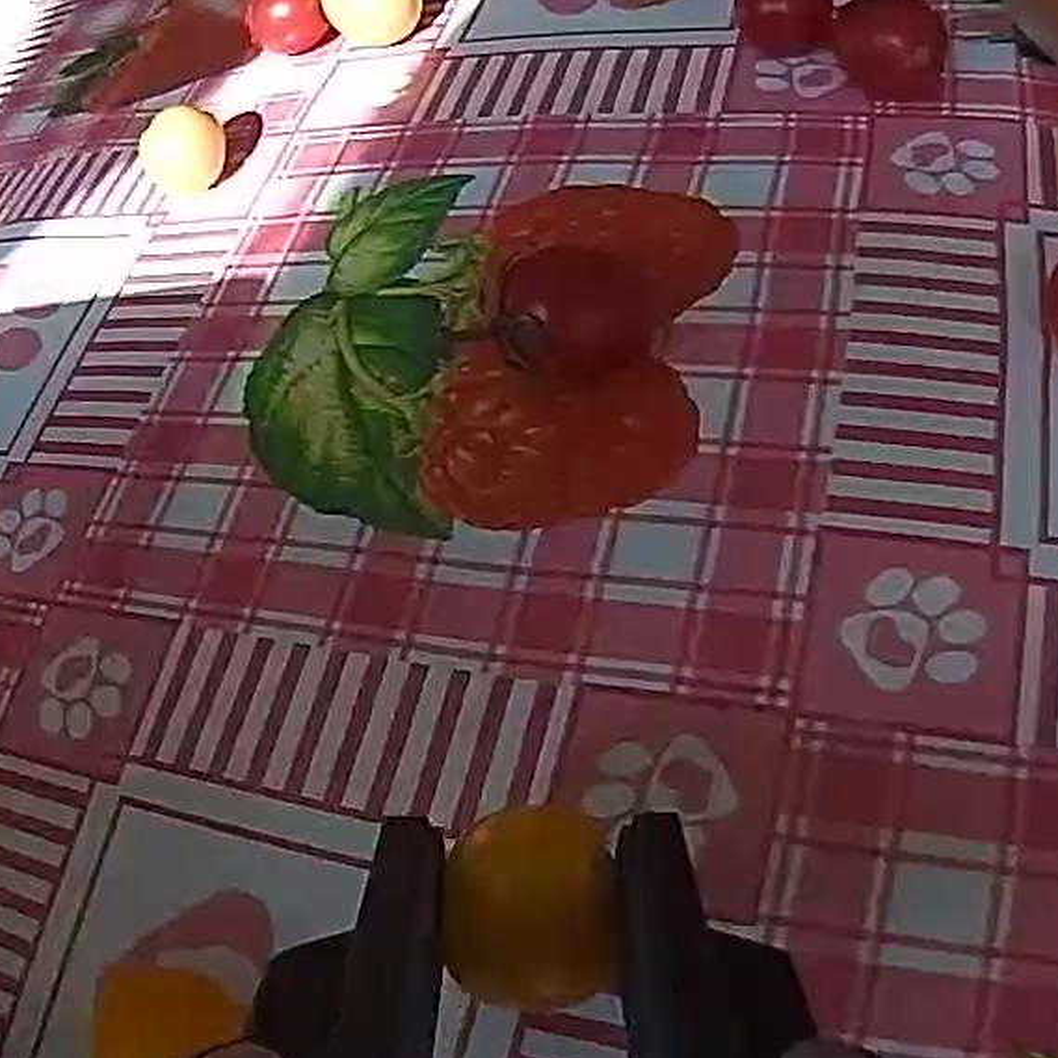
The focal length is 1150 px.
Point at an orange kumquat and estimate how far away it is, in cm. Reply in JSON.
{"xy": [525, 912], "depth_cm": 11.8}
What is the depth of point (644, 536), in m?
0.163
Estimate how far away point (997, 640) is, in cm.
14.1
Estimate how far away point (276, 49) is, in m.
0.257
